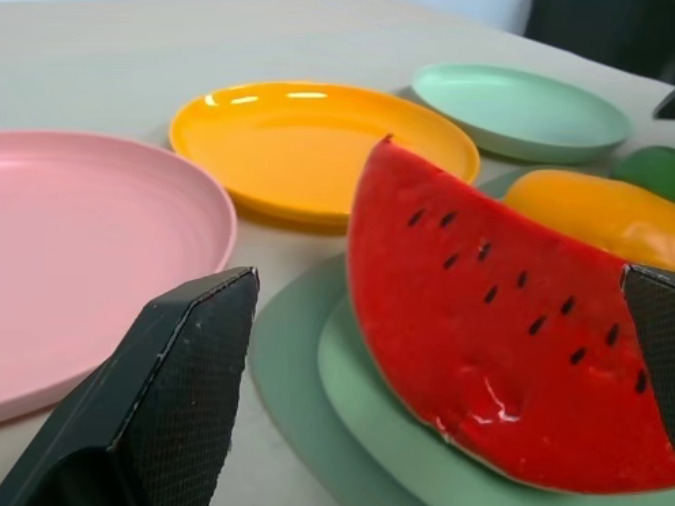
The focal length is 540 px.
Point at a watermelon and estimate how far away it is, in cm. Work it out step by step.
Pixel: (497, 327)
Opposite edges: (461, 449), (568, 238)
Apparent size = √((568 − 461)² + (449 − 238)²) = 237 px
Physical size ≈ 7.3 cm
Distance = focal length × physical size ÷ apparent size = 540 × 7.3 ÷ 237 = 16.6 cm
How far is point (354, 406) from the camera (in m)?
0.187
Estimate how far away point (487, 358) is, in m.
0.167
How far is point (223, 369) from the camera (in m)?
0.084
